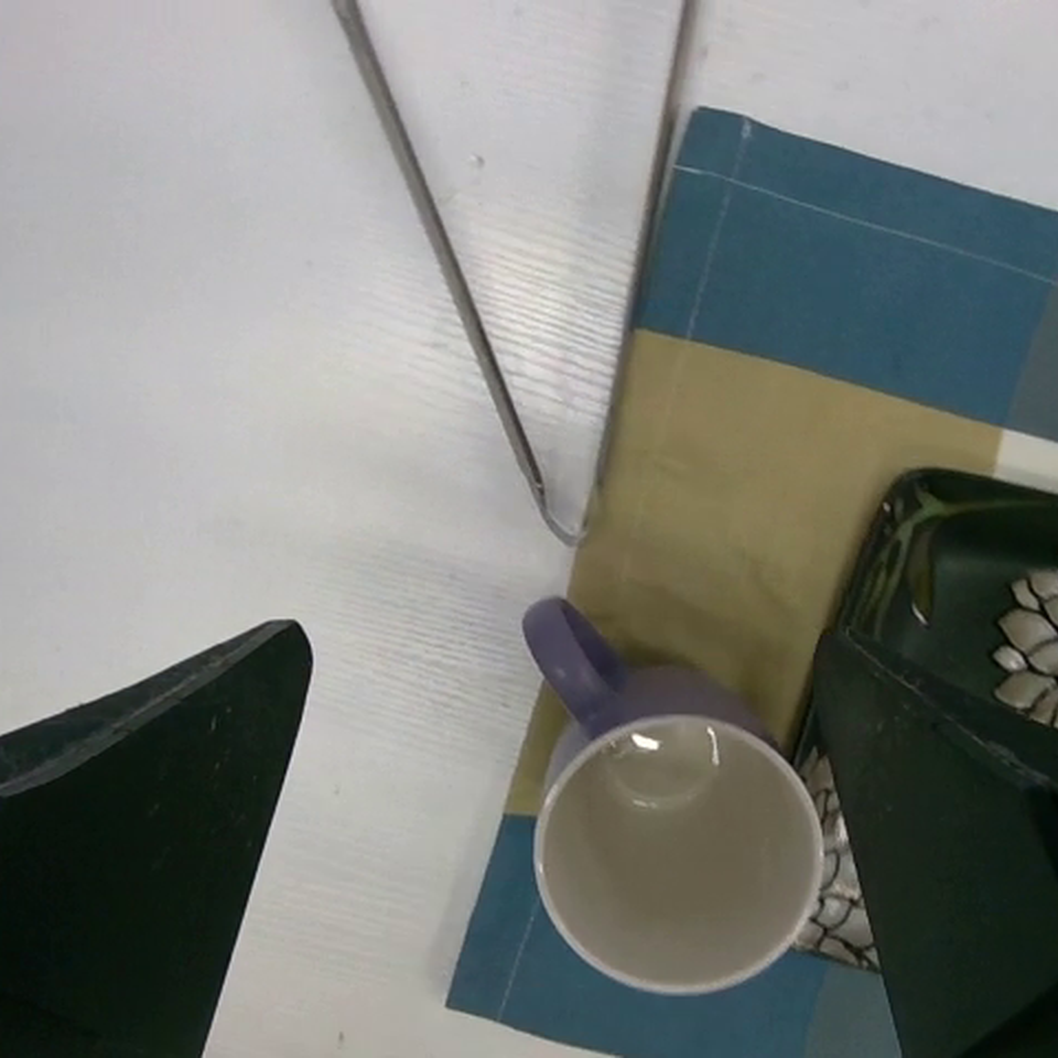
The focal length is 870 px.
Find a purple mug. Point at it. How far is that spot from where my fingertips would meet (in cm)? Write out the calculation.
Where the fingertips would meet: pixel (561, 641), depth ≈ 14.9 cm
Purple mug: pixel (677, 843), depth ≈ 31.1 cm
Ahead = object depth - fingertip depth = 31.1 - 14.9 = 16.2 cm
Right of the fingertips ≈ 3.6 cm
Down from the fingertips ≈ 9.2 cm
Distance = √(ahead² + right² + down²) = √(16.2² + 3.6² + 9.2²) = 19.0 cm
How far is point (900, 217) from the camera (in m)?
0.315
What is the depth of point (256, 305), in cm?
32.2
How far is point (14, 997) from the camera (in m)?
0.076
